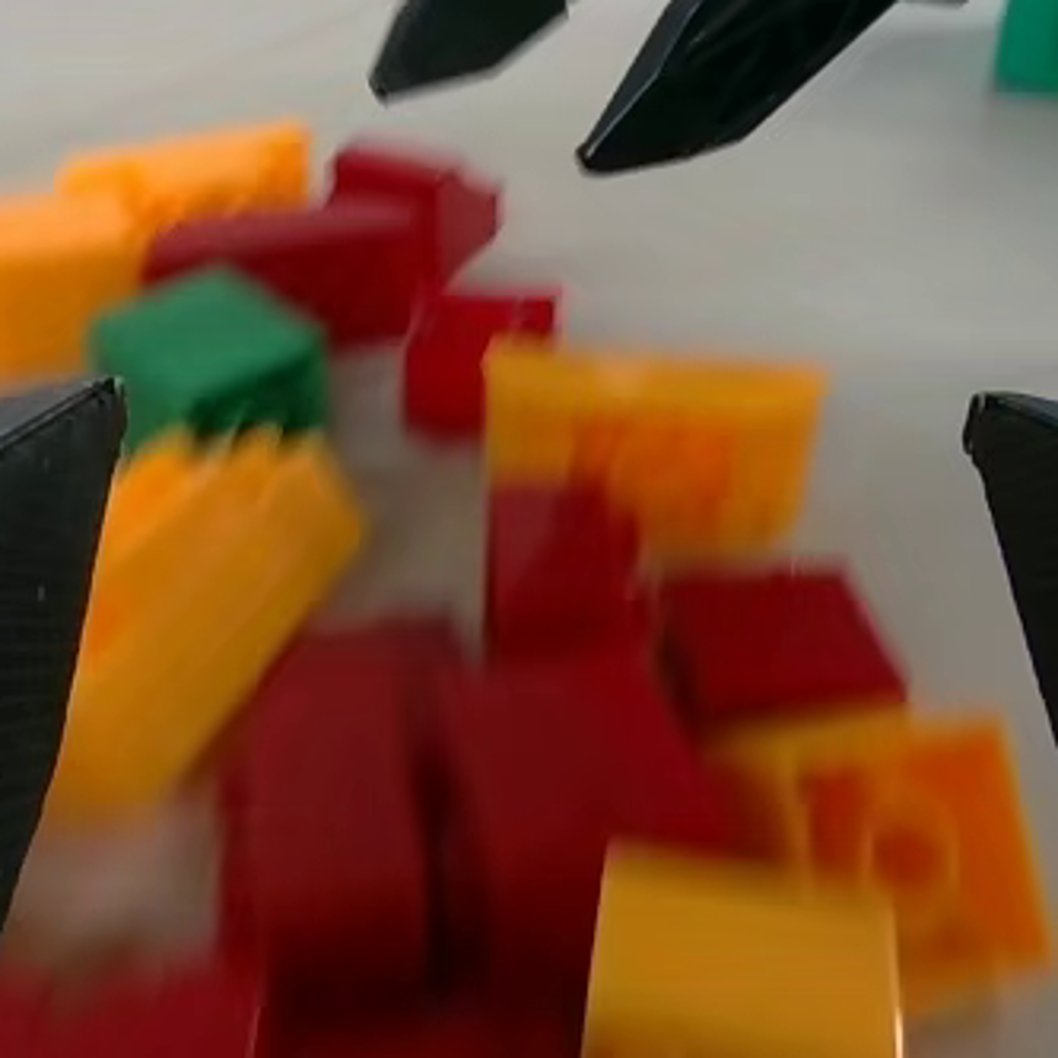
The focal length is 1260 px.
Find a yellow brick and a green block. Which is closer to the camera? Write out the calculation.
Yellow brick: pixel (738, 989), depth ≈ 12.2 cm
Green block: pixel (211, 354), depth ≈ 23.2 cm
Compare the depths: 12.2 < 23.2
Closer: yellow brick
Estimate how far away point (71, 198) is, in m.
0.291
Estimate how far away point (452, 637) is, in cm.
17.8
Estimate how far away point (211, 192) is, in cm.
30.6
